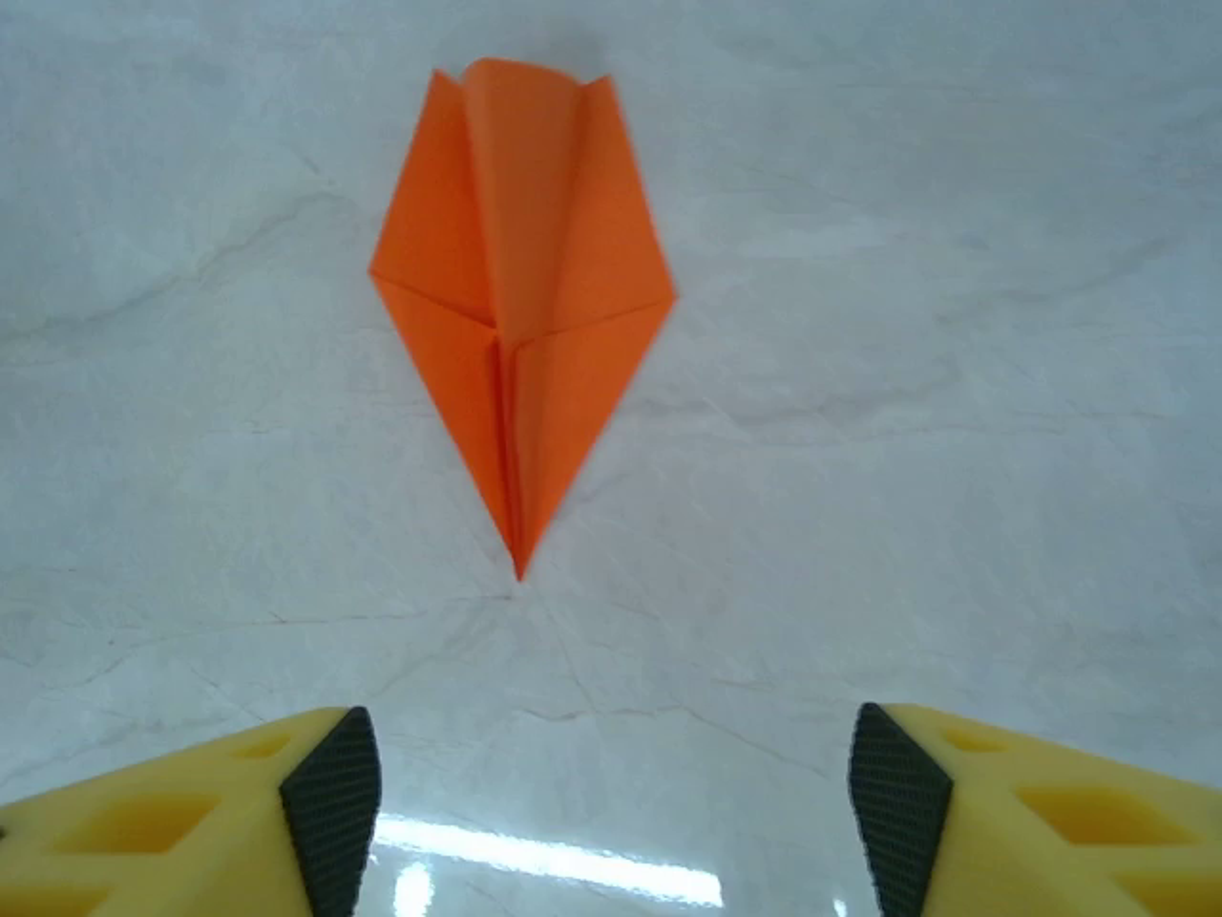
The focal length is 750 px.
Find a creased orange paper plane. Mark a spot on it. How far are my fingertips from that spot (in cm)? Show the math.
Where the fingertips would meet: pixel (614, 744), depth: about 9.3 cm
Creased orange paper plane: pixel (520, 272), depth: about 29.4 cm
Forward = object depth - fingertip depth = 29.4 - 9.3 = 20.1 cm
Right of the fingertips: about -3.3 cm
Down from the fingertips: about -10.9 cm
Total distance = sqrt(forward^2 + right^2 + down^2) = sqrt(20.1^2 + (-3.3)^2 + (-10.9)^2) = 23.1 cm
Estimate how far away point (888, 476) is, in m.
0.298
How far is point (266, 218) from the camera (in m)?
0.319
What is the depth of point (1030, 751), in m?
0.074
